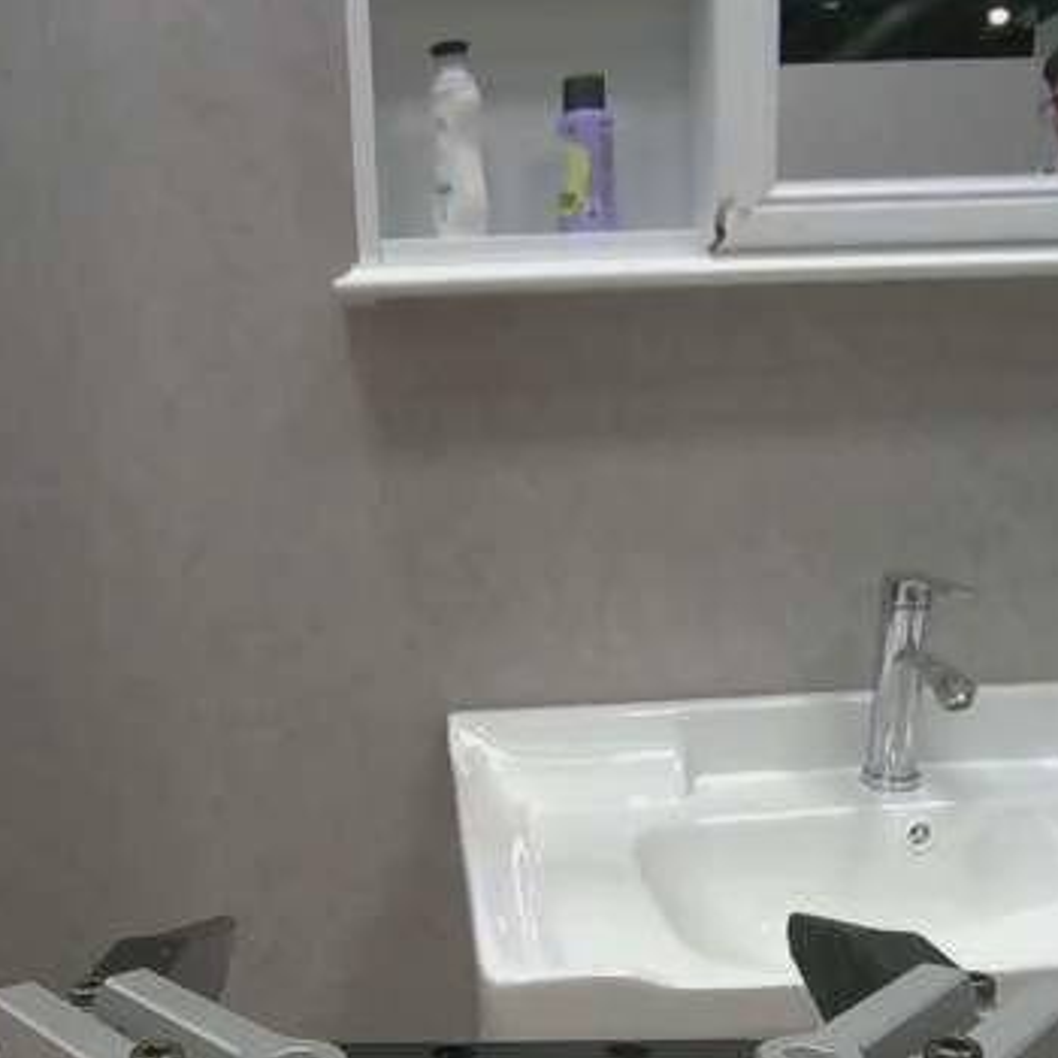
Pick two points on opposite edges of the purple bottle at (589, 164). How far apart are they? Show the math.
Physical span ~ 11.5 cm
Edges: (589, 77), (589, 231)
Span in the image = 231 - 77 = 154 px
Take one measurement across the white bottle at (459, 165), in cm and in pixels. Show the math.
Physical span ~ 14.4 cm
Edges: (457, 40), (461, 237)
Span in the image = sqrt((461 - 457)**2 + (237 - 40)**2) = 197 px
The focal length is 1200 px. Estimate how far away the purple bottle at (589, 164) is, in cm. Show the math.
Depth = focal length * physical span / span in the image = 1200 * 11.5 / 154 = 89.6 cm
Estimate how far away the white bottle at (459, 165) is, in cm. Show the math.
Depth = focal length * physical span / span in the image = 1200 * 14.4 / 197 = 87.7 cm
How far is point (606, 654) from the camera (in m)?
1.092
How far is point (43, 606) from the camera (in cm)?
104.8
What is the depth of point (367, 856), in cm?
112.4
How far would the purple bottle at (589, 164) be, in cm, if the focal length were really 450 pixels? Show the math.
Depth = focal length * physical span / span in the image = 450 * 11.5 / 154 = 33.6 cm
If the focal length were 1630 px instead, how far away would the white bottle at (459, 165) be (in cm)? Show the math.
Depth = focal length * physical span / span in the image = 1630 * 14.4 / 197 = 119.1 cm
